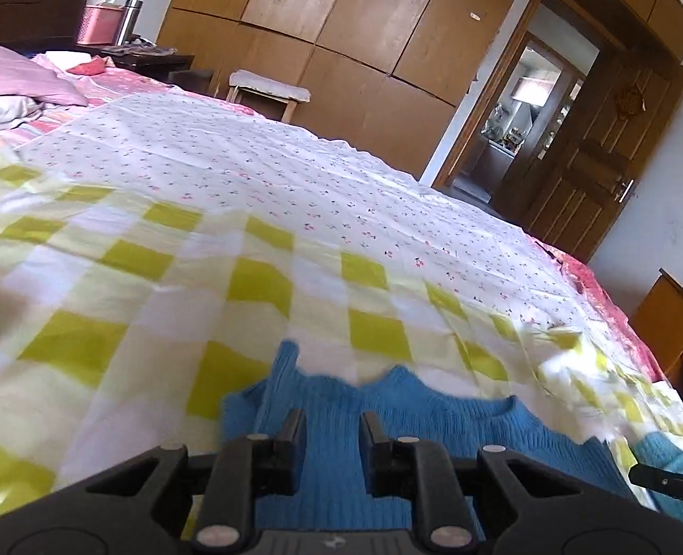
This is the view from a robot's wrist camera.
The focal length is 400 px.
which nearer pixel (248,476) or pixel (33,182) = pixel (248,476)
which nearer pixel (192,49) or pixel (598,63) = pixel (192,49)
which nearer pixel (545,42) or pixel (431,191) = pixel (431,191)
